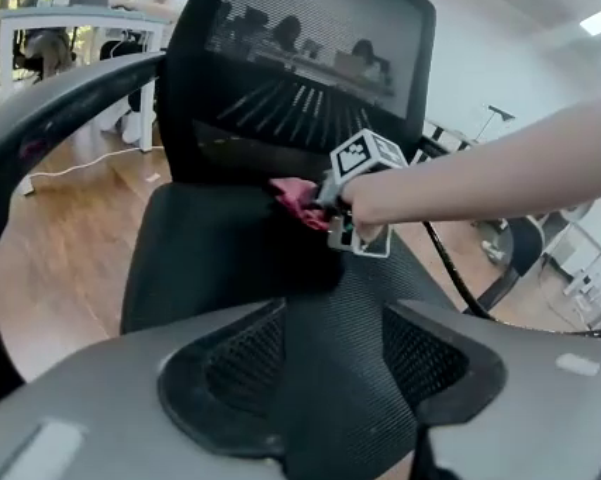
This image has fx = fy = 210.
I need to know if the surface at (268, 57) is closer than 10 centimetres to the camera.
no
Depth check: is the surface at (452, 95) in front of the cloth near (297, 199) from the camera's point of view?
no
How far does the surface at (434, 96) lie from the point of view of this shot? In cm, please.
184.7
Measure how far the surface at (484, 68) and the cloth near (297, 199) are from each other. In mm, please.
2959
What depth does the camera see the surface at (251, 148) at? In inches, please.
12.4
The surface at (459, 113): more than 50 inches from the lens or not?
yes
